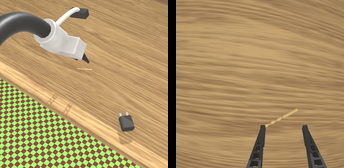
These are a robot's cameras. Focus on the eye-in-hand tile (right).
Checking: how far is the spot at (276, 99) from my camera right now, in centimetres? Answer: about 19.5 centimetres
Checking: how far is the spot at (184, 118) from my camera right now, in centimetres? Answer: about 18.1 centimetres
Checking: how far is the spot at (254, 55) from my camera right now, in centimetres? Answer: about 19.6 centimetres
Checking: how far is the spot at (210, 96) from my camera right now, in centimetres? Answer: about 18.7 centimetres
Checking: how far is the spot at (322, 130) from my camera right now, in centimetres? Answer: about 19.8 centimetres
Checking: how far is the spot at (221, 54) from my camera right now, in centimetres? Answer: about 19.2 centimetres
